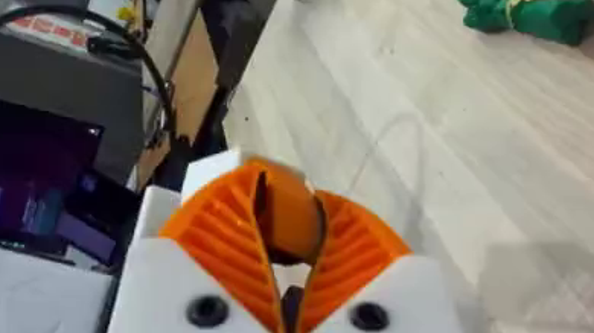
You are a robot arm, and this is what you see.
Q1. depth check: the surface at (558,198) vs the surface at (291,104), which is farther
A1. The surface at (291,104) is deeper.

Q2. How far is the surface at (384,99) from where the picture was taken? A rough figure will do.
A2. The surface at (384,99) sits about 0.47 m away.

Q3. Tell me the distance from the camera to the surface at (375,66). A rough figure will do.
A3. It's roughly 0.50 m from the lens.

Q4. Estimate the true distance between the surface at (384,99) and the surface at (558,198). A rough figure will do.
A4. Roughly 0.20 m in a straight line.

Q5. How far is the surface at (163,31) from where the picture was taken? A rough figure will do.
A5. Looks like 2.49 m.

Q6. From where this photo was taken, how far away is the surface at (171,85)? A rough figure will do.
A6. It's 1.91 m away.

